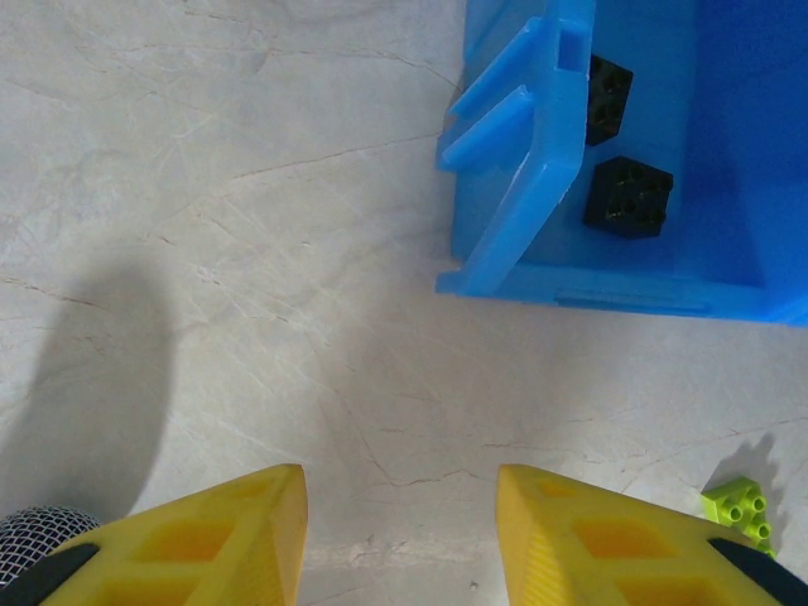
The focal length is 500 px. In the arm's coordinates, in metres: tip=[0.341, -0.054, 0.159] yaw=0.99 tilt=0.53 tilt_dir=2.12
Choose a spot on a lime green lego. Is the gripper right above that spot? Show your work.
Lime green lego: at (736, 504)
Going straight down, the gripper lands at: (325, 386)
Gap right in the picture ≈ 0.222 m
Gap up in the picture ≈ -0.072 m
Picture right, in the arm's axes = (cos(yaw), sin(yaw)) = (cos(0.99), sin(0.99)) = (0.549, 0.836)
Picture up, in the arm's axes = (-sin(yaw), cos(yaw)) = (-0.836, 0.549)
Move = gap right × picture right + gap up × picture up = 0.222 × (0.549, 0.836) + (-0.072) × (-0.836, 0.549) = (0.182, 0.146) m
New position = tip + move = (0.341, -0.054) + (0.182, 0.146) = (0.523, 0.092) m
Length of the move = √(0.182² + 0.146²) = 0.233 m
Lined up (within 0.02 m)? 0.233 ≥ 0.02, so no
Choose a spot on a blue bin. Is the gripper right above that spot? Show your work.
Blue bin: at (716, 110)
Going straight down, the gripper lands at: (325, 386)
Gap right in the picture ≈ 0.193 m
Gap up in the picture ≈ 0.135 m
Picture right, in the arm's axes = (cos(yaw), sin(yaw)) = (cos(0.99), sin(0.99)) = (0.549, 0.836)
Picture up, in the arm's axes = (-sin(yaw), cos(yaw)) = (-0.836, 0.549)
Move = gap right × picture right + gap up × picture up = 0.193 × (0.549, 0.836) + 0.135 × (-0.836, 0.549) = (-0.007, 0.235) m
New position = tip + move = (0.341, -0.054) + (-0.007, 0.235) = (0.334, 0.181) m
Length of the move = √((-0.007)² + 0.235²) = 0.235 m
Lined up (within 0.02 m)? 0.235 ≥ 0.02, so no
